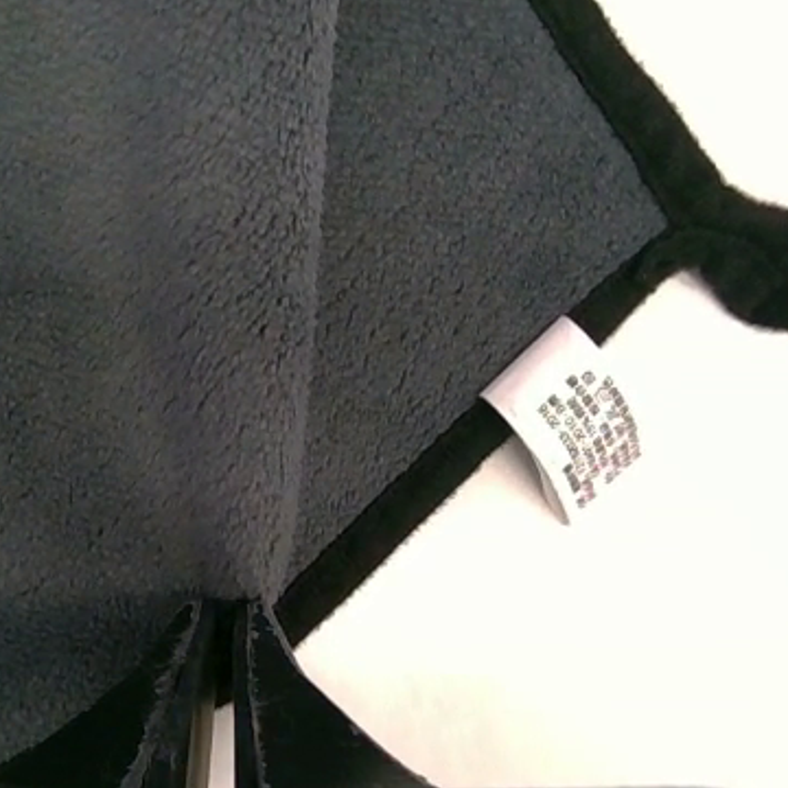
Does the small white label surpass 1.9 in in width? Reply YES or NO.

NO

How far away does the small white label sit from the point where this was shot? Answer in inches.

6.3 in

